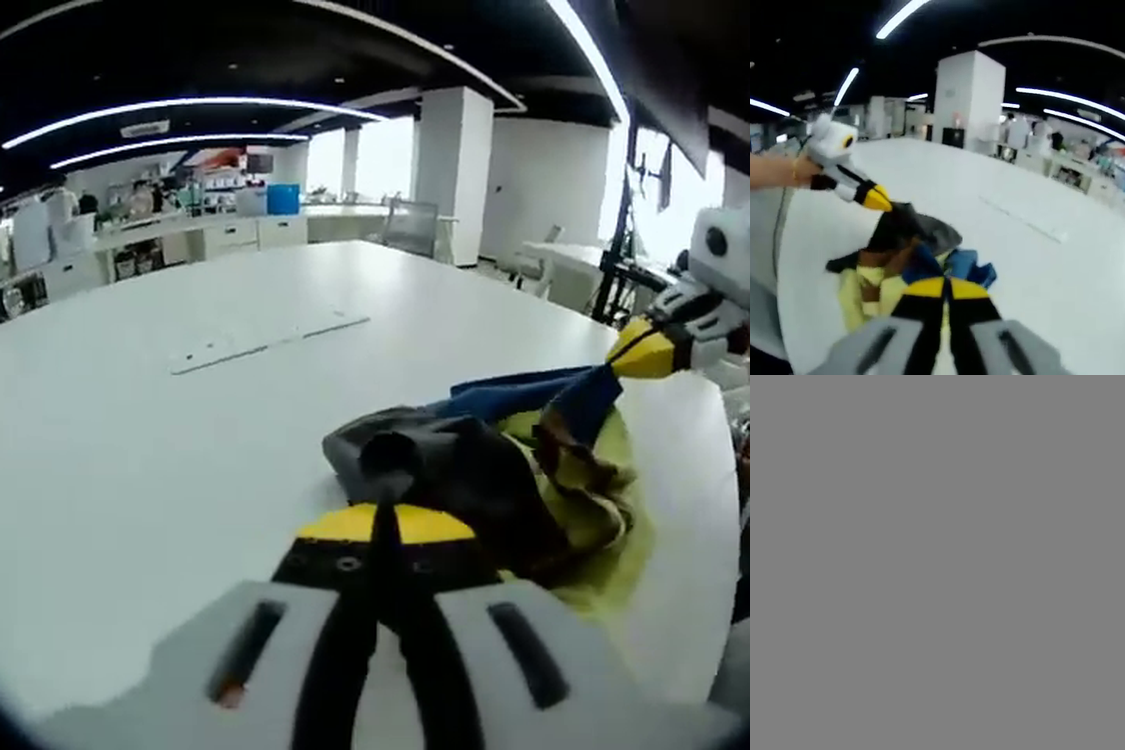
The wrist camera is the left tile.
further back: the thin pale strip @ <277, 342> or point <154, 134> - point <154, 134>
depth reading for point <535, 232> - 4.1 m
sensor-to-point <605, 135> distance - 2.7 m
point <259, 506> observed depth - 0.2 m
